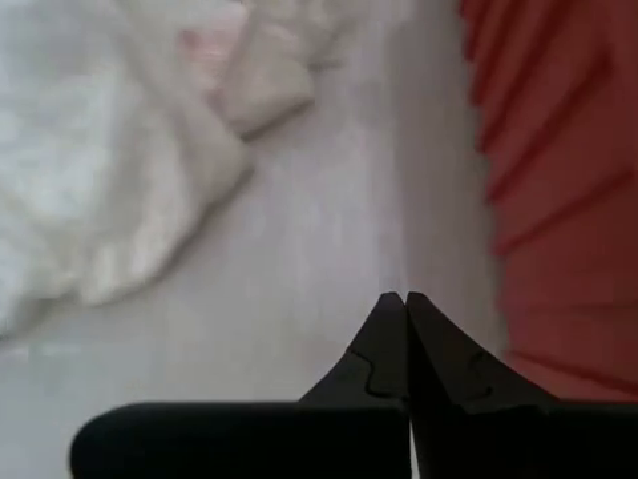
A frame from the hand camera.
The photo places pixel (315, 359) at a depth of 26.6 cm.
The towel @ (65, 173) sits 23.6 cm from the camera.
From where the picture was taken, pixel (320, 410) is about 3.5 cm away.
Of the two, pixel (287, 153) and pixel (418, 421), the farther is pixel (287, 153).
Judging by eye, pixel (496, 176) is 24.2 cm from the camera.
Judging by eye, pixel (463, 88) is 29.7 cm from the camera.
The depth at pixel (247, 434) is 3.5 cm.
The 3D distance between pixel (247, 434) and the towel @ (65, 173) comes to 24.2 cm.
